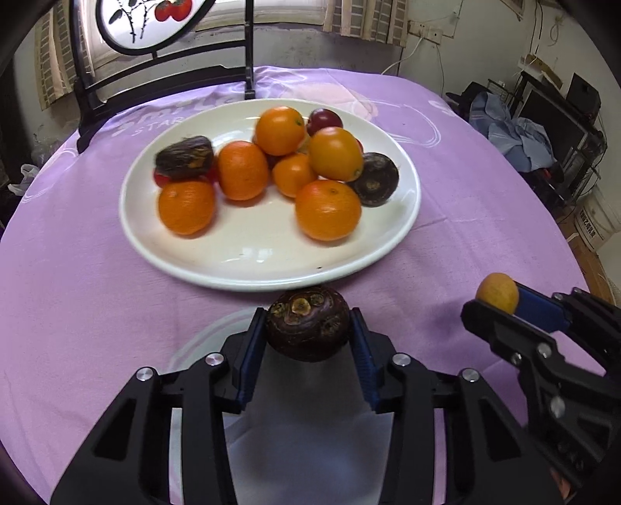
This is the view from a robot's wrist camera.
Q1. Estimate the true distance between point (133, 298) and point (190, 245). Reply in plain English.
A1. The estimated distance from point (190, 245) to point (133, 298) is 0.059 metres.

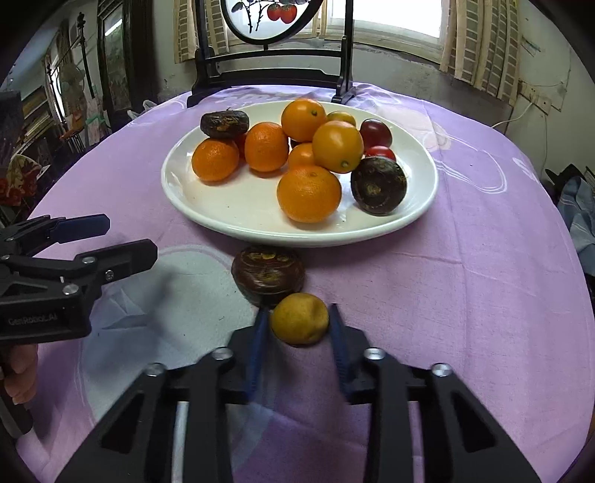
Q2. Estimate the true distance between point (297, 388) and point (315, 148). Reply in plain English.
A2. The estimated distance from point (315, 148) to point (297, 388) is 0.147 metres.

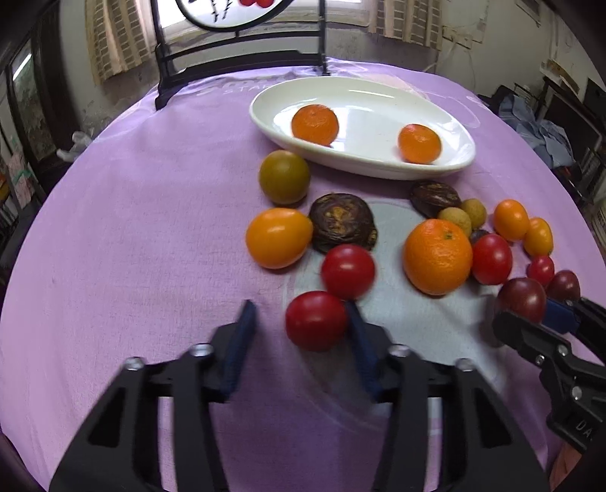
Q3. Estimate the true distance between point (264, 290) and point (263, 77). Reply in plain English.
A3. The estimated distance from point (263, 77) to point (264, 290) is 0.446 metres.

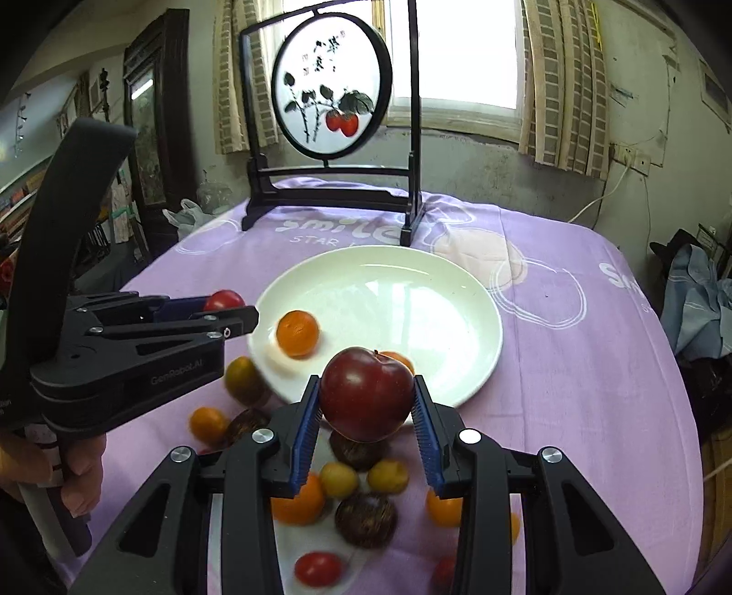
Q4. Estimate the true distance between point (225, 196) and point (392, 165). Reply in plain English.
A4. The estimated distance from point (392, 165) to point (225, 196) is 0.951 metres.

